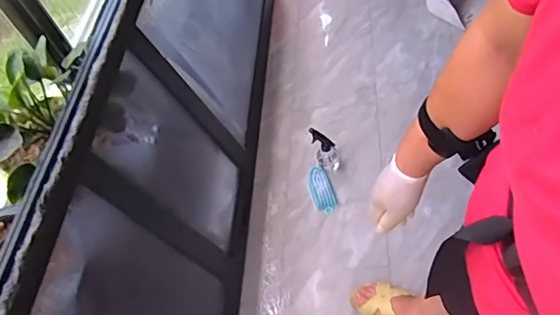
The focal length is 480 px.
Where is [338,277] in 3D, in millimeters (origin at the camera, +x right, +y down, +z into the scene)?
(157, 318, 1261)

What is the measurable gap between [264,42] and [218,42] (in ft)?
0.90

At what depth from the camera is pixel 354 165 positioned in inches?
56.25

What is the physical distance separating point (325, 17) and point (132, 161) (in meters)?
1.05

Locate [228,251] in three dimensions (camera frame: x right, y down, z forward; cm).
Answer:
(-13.6, 25.1, 130.1)

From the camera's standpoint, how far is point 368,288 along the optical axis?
1191mm

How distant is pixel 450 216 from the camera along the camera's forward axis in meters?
1.24

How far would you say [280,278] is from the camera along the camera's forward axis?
50.63 inches

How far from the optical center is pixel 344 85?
1624 mm

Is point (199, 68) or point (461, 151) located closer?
point (461, 151)

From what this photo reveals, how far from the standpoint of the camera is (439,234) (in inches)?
48.24

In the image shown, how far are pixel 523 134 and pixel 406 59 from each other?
1.42 metres

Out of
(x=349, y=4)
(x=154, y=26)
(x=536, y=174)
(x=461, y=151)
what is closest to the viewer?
(x=536, y=174)

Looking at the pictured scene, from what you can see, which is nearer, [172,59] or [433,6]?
[172,59]

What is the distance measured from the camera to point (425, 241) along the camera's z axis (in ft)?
4.03

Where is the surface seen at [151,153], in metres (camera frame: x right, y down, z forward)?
(-0.294, -0.010, 1.134)

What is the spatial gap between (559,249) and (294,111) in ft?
4.43

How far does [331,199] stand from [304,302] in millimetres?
291

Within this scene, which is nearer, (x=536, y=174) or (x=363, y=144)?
(x=536, y=174)

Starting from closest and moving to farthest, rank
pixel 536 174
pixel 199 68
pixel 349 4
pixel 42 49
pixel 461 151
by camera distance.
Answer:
pixel 536 174 → pixel 461 151 → pixel 42 49 → pixel 199 68 → pixel 349 4

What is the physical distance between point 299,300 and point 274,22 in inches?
42.39

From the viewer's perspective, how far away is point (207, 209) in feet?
4.32

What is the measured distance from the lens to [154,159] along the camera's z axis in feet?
3.74
